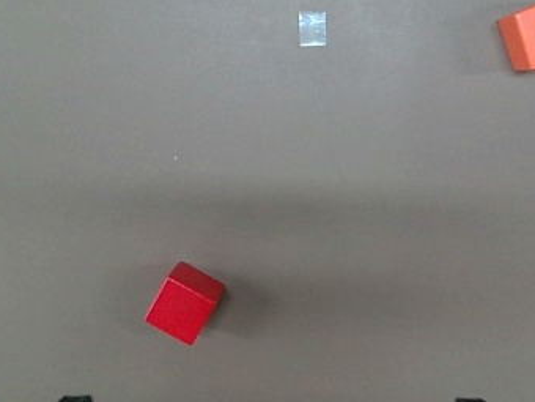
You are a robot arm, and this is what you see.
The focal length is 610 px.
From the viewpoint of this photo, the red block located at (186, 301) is 21in away.
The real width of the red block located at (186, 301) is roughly 2in.
